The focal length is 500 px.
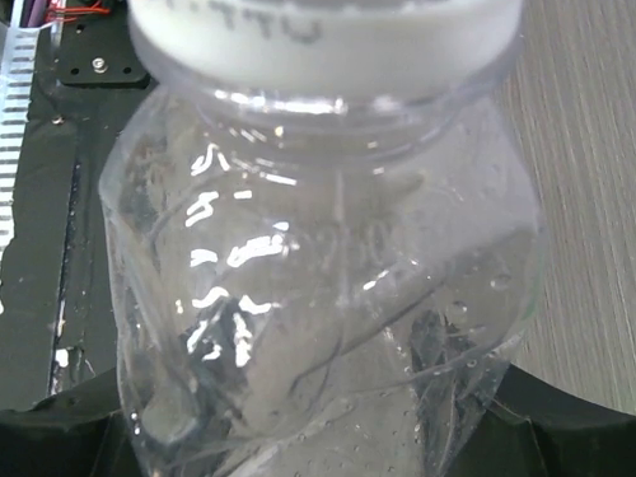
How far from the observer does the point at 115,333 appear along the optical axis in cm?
33.8

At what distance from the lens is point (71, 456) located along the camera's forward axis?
0.055m

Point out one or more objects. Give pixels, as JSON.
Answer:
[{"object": "plain clear bottle", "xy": [321, 332]}]

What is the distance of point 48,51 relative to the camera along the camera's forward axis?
0.403m

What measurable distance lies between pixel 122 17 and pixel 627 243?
1.398ft

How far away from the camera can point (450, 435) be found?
0.318 feet

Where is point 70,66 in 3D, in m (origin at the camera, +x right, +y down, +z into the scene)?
(-0.192, -0.133, 0.395)

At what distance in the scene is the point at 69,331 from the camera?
33.9 cm

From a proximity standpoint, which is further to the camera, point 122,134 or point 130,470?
point 122,134

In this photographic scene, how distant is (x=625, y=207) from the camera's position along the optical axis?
1.177ft

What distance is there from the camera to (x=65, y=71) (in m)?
0.394

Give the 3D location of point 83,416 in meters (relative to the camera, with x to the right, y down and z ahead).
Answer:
(-0.031, 0.024, 0.067)

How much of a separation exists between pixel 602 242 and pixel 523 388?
1.050 ft

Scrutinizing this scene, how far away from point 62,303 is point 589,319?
364 mm

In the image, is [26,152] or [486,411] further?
[26,152]

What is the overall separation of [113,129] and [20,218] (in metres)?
0.092

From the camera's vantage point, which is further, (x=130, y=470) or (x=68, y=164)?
(x=68, y=164)

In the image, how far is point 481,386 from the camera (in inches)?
3.32
